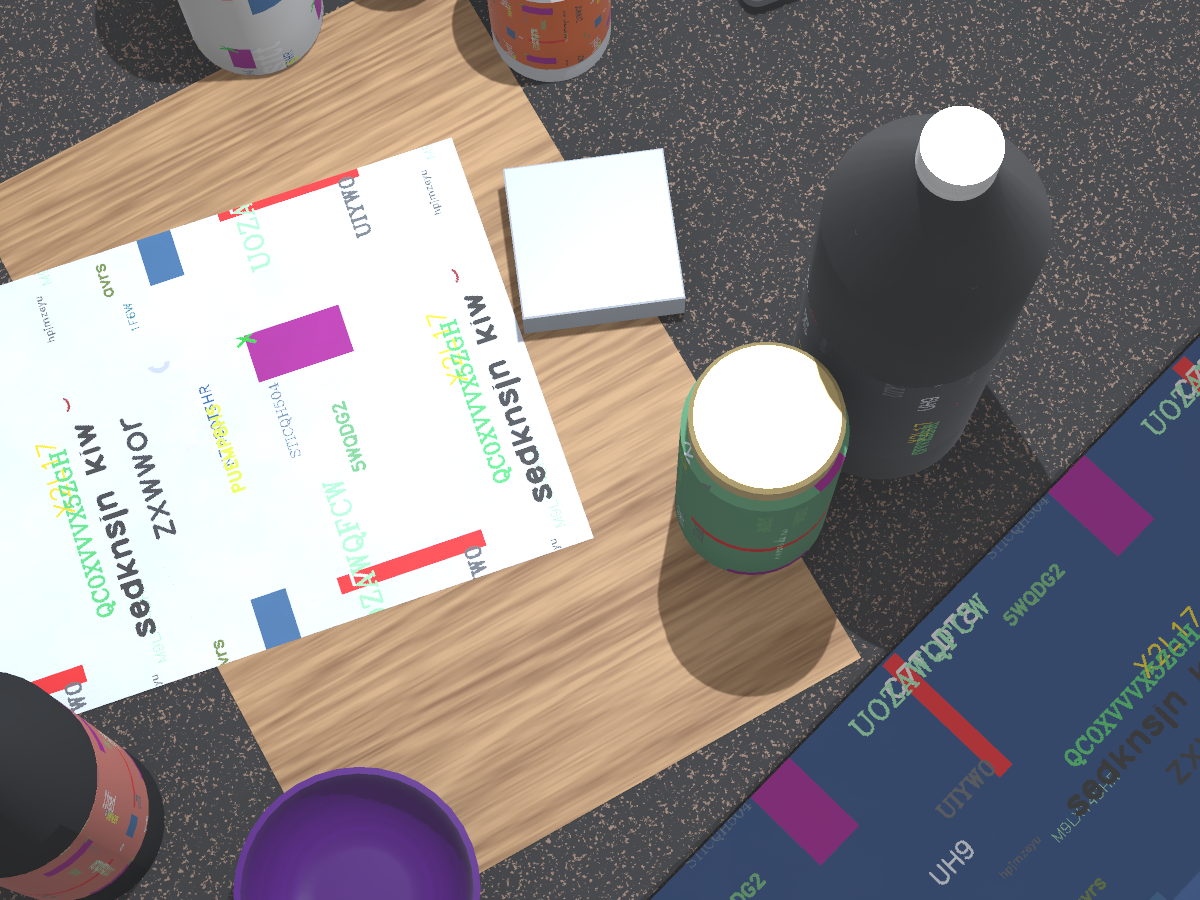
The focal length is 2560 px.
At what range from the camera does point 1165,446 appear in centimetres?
202.4

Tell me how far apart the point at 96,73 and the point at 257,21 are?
10.9 cm

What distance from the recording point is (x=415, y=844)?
3.756 feet

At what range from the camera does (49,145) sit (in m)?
1.238

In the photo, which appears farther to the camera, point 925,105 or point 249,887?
point 925,105

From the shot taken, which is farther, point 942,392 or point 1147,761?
point 1147,761

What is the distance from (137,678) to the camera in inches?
46.11

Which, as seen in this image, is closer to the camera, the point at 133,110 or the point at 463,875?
the point at 463,875

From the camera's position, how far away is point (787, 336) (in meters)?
1.210

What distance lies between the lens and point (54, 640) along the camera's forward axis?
1.176 m

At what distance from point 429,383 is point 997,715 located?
2.920 ft

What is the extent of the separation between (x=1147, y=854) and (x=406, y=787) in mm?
969

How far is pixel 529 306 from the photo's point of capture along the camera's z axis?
1.189 meters

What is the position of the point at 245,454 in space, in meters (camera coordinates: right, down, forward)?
(-0.166, 0.002, 1.197)

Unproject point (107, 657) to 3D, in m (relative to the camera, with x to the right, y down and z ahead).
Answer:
(-0.226, 0.095, 1.174)

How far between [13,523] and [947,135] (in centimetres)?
51.0

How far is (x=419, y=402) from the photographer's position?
1203 mm
